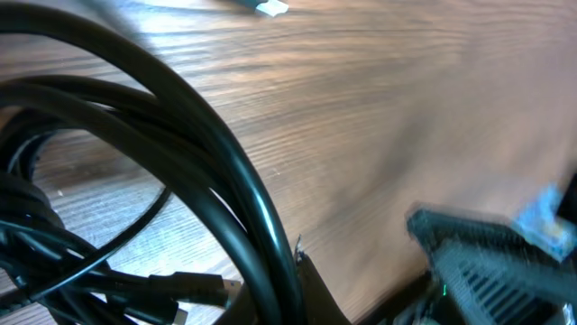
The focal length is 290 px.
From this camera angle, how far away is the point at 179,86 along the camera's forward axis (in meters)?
0.065

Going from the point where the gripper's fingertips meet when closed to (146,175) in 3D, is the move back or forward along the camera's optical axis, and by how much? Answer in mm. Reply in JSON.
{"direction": "forward", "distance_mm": 71}

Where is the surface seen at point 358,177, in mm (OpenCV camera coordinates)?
(64, 13, 274)

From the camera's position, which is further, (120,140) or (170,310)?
(170,310)

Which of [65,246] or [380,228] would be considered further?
[380,228]

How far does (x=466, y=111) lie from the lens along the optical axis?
1.146 feet

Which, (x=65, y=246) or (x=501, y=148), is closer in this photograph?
(x=65, y=246)

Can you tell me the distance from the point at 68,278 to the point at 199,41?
12.4cm

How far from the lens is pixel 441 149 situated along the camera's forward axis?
0.344 metres

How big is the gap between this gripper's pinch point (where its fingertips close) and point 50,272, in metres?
0.091

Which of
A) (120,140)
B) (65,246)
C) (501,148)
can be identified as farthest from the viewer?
(501,148)

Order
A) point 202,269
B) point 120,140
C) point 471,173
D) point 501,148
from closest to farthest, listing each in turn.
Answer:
point 120,140
point 202,269
point 471,173
point 501,148

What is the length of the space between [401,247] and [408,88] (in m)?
0.204

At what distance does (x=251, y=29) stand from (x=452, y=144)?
294 mm

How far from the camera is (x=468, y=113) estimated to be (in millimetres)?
354

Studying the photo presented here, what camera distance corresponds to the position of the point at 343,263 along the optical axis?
0.308m

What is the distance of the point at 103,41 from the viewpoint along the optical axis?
0.064 metres

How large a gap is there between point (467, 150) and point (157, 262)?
385mm

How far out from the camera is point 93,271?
0.116 m

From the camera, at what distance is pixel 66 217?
0.491ft

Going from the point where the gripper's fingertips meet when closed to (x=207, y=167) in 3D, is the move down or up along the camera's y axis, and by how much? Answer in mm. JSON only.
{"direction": "up", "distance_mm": 33}

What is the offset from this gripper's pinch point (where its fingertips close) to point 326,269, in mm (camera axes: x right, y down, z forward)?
(39, 73, 199)

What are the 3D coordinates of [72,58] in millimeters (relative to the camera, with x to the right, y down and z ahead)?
(-98, -47, 131)

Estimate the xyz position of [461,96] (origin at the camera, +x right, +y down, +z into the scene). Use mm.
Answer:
(195, -76, 331)

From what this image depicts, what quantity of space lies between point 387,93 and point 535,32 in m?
0.296

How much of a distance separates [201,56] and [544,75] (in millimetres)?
536

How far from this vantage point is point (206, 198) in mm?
61
